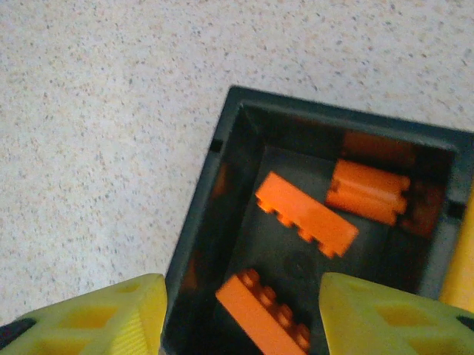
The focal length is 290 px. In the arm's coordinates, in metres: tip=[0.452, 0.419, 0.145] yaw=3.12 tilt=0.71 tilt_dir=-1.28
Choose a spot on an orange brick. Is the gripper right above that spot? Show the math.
Orange brick: at (265, 321)
Where the gripper would land: (285, 262)
Gap right in the image ≈ -0.010 m
Gap up in the image ≈ -0.032 m
Image right, in the arm's axes = (cos(yaw), sin(yaw)) = (cos(3.12), sin(3.12)) = (-1.000, 0.022)
Image up, in the arm's axes = (-sin(yaw), cos(yaw)) = (-0.022, -1.000)
Move = gap right * image right + gap up * image up = -0.010 * (-1.000, 0.022) + (-0.032) * (-0.022, -1.000) = (0.011, 0.032) m
New position = tip + move = (0.452, 0.419) + (0.011, 0.032) = (0.463, 0.451) m
Distance to move = sqrt(0.011^2 + 0.032^2) = 0.034 m
Lined up (within 0.02 m)? 0.034 >= 0.02, so no
